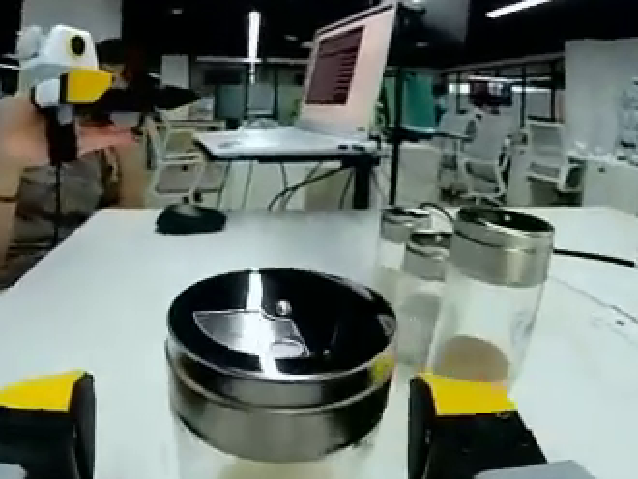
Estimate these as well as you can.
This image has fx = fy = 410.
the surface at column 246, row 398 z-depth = 7 centimetres
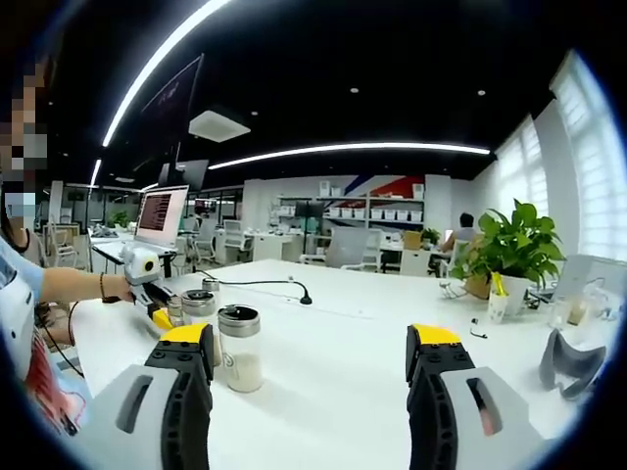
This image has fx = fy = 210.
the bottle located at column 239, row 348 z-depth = 22 centimetres
